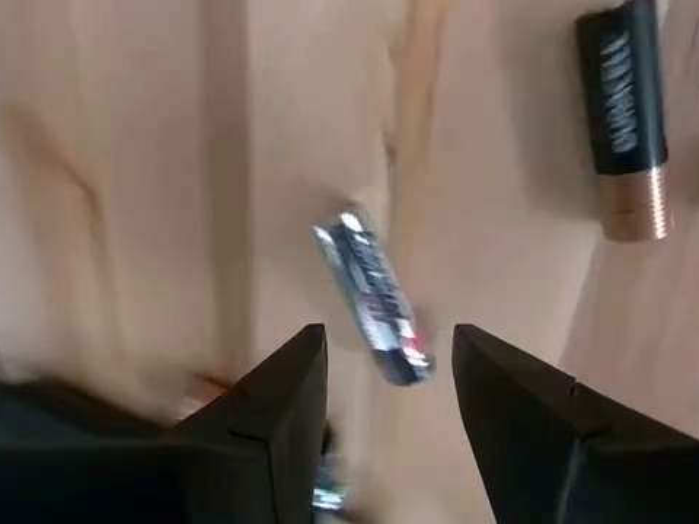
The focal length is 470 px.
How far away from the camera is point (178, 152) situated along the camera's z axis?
4.75 inches

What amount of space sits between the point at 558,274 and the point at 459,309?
26 millimetres

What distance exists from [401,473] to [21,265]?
135 millimetres

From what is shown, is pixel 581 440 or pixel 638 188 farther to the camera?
pixel 638 188

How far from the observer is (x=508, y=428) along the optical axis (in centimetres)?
7.7

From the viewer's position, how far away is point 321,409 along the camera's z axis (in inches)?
3.59

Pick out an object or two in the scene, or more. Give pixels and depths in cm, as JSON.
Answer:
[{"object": "small battery", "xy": [373, 300], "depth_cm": 12.4}, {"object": "larger battery", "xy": [624, 120], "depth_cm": 9.7}]

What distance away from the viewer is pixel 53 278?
0.468 ft

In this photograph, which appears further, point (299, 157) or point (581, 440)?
point (299, 157)

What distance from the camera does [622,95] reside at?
0.095m

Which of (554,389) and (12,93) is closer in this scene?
(554,389)

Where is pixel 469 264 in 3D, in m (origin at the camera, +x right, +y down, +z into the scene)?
(0.031, 0.001, 0.121)

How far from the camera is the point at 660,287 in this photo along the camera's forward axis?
0.117 metres

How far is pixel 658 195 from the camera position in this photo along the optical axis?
102 millimetres

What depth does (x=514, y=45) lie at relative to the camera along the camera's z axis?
100 millimetres

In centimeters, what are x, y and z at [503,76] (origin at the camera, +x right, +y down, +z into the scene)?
(3.4, -4.1, 10.3)

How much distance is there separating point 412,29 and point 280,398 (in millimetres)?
81

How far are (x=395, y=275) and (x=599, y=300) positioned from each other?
0.172 feet
